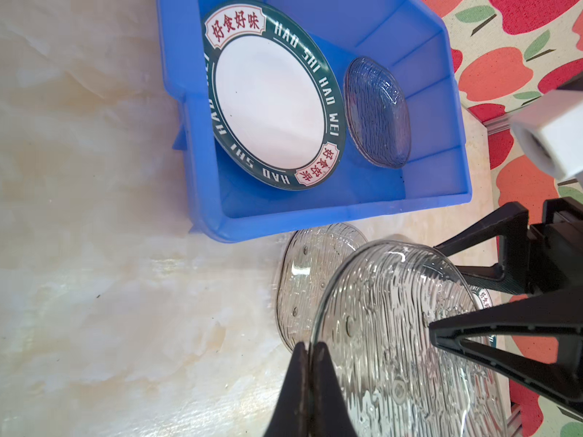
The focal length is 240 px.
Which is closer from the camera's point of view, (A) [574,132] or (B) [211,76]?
(A) [574,132]

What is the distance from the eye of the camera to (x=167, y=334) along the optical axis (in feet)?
0.667

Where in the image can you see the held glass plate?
(400, 341)

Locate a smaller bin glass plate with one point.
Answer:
(378,113)

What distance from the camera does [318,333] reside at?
0.119 metres

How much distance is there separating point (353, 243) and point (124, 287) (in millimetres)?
248

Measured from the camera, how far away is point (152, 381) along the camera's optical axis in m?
0.196

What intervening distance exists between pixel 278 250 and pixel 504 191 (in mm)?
772

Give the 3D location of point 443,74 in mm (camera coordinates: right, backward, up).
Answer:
(220, -332, 194)

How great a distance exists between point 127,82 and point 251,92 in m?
0.101

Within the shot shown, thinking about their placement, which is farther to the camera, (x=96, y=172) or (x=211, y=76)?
(x=211, y=76)

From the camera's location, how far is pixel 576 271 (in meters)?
0.122

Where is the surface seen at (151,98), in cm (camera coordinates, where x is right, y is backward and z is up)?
(-11.5, -21.2, 9.3)

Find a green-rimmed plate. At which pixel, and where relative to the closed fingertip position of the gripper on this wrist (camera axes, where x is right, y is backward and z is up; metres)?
(271, 98), offset (-0.026, -0.162, 0.166)

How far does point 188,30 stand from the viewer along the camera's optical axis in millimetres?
135

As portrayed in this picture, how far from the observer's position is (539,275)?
162 mm

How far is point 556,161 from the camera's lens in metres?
0.102

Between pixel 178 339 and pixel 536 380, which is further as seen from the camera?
pixel 178 339

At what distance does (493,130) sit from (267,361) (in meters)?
0.879

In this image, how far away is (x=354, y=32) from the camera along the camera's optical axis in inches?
12.38
